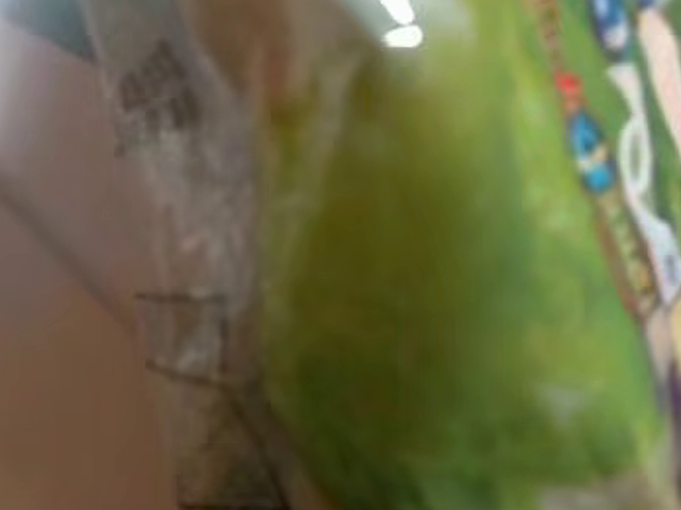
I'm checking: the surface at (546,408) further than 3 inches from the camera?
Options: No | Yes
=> No
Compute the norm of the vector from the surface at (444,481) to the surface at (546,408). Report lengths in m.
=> 0.010 meters
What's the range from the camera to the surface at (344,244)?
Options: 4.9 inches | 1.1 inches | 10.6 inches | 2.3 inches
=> 2.3 inches
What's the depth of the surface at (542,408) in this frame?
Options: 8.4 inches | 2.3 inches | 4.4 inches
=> 2.3 inches
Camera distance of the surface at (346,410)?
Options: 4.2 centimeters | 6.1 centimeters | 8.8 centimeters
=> 6.1 centimeters
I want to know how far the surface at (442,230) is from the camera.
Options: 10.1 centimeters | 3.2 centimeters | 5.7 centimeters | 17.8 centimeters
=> 5.7 centimeters
